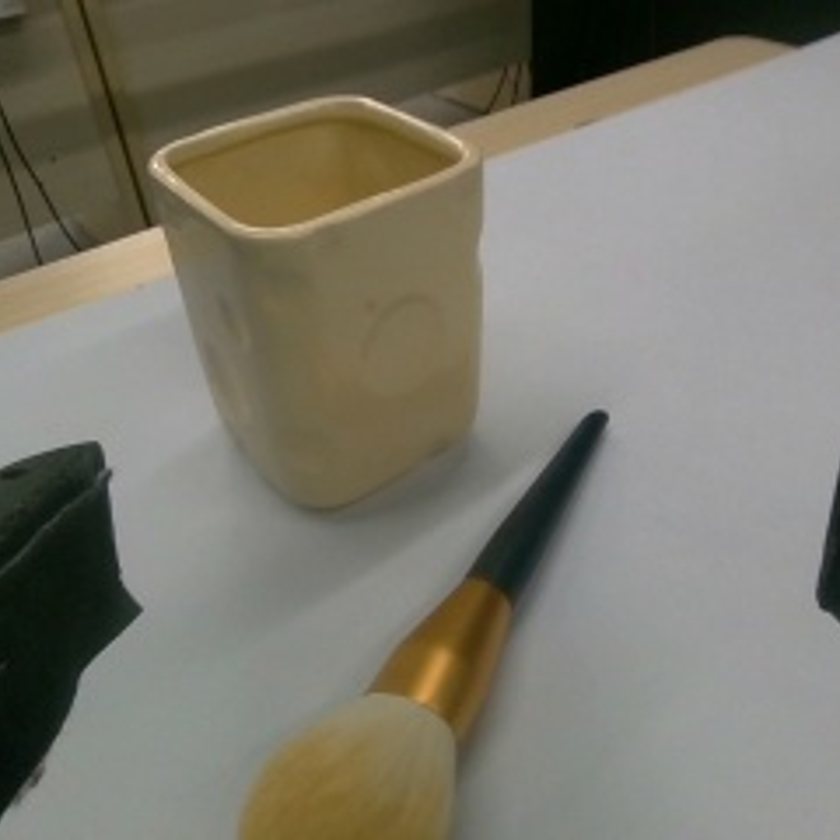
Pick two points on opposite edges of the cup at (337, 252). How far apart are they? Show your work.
True size ≈ 12.8 cm
Edge pixels: (295, 108), (402, 470)
Size in pixels = √((402 − 295)² + (470 − 108)²) = 377 px
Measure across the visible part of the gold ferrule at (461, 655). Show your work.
True size ≈ 2.3 cm
Edge pixels: (415, 630), (492, 672)
Size in pixels = √((492 − 415)² + (672 − 630)²) = 88 px
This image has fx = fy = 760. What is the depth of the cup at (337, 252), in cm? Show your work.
Depth = focal length × true size / size in pixels = 760 × 12.8 / 377 = 25.8 cm
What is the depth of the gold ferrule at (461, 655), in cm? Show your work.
Depth = focal length × true size / size in pixels = 760 × 2.3 / 88 = 19.9 cm
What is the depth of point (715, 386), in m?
0.301
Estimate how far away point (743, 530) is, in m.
0.247
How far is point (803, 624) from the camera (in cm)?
22.0
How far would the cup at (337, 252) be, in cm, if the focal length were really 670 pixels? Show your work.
Depth = focal length × true size / size in pixels = 670 × 12.8 / 377 = 22.7 cm
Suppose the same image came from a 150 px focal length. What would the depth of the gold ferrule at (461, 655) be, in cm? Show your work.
Depth = focal length × true size / size in pixels = 150 × 2.3 / 88 = 3.9 cm
